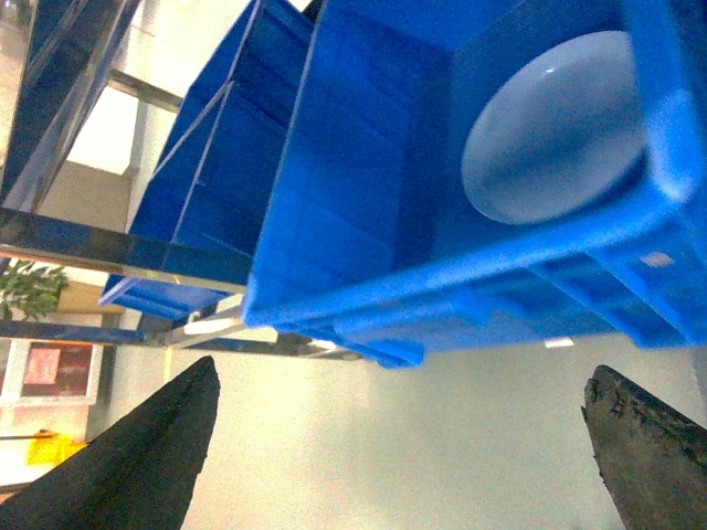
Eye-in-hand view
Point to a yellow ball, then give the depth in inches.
Not in the image

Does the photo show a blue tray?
Yes

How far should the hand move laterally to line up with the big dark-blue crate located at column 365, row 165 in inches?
0.5 to the left

